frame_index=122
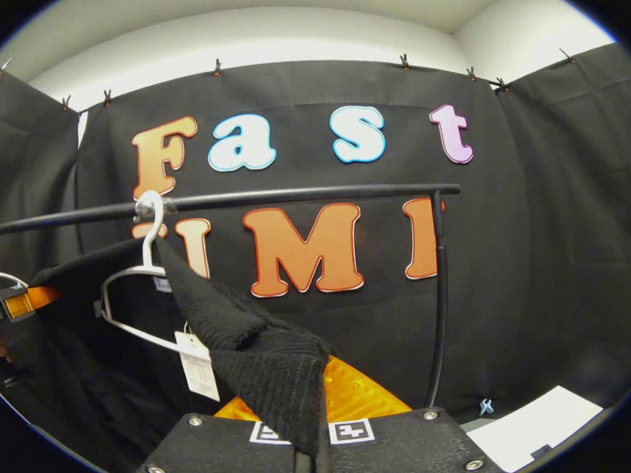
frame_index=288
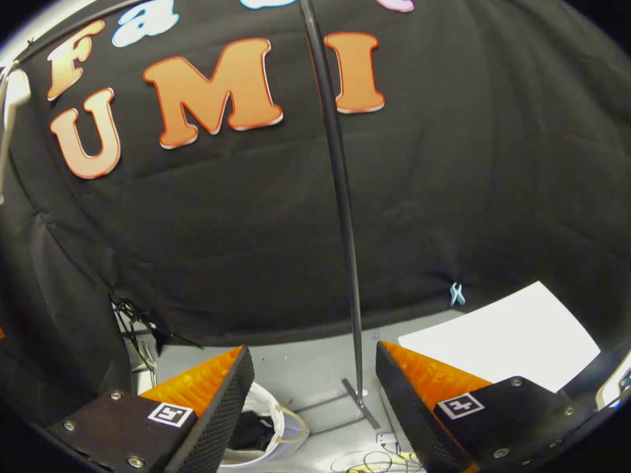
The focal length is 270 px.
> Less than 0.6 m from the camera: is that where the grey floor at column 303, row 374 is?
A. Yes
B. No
B.
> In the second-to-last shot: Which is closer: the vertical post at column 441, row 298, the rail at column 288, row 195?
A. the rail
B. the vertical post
A.
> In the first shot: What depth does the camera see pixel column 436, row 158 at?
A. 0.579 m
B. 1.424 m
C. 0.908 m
C.
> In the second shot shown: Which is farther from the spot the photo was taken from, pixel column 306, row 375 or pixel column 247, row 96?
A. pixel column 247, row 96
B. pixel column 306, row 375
B.
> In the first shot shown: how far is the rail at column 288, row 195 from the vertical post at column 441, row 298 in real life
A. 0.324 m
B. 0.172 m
A.
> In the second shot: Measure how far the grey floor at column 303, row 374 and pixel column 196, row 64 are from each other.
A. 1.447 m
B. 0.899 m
A.
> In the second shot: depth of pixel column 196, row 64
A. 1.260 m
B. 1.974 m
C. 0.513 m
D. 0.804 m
C.
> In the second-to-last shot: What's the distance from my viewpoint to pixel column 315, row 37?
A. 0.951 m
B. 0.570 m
A.
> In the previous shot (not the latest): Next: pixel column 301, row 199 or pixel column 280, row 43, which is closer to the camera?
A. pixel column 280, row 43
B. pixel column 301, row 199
B.
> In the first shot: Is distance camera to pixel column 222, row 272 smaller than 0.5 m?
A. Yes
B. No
B.
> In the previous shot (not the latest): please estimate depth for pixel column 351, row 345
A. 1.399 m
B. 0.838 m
B.
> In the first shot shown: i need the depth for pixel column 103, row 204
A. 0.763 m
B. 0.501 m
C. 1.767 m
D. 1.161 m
A.
